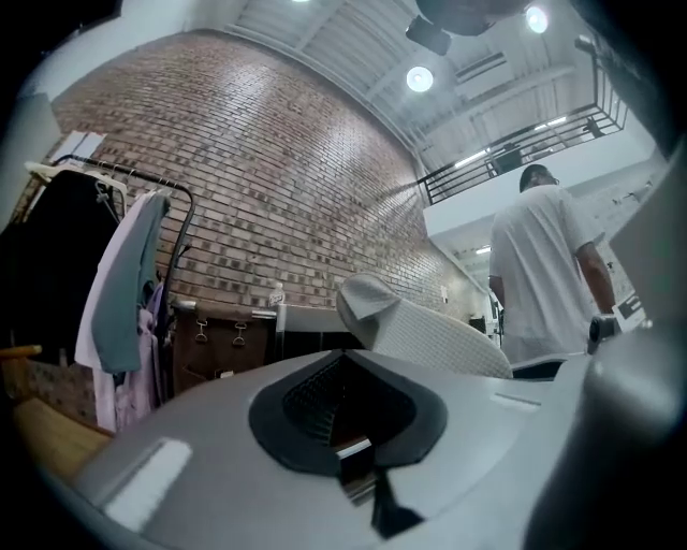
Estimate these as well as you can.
> Please estimate how far the spot at (209, 248) lies from the spot at (440, 261).
[a] 651 cm
[b] 341 cm
b
> How far away from the viewer does the spot at (357, 323) sit?
[a] 72 cm
[b] 23 cm
[c] 41 cm
[d] 13 cm
b
> How far away from the viewer does the spot at (398, 163) sit?
[a] 387 cm
[b] 190 cm
[c] 271 cm
c
> How far away from the viewer does the spot at (447, 213) sit?
[a] 252 cm
[b] 501 cm
[c] 1978 cm
[d] 995 cm
a
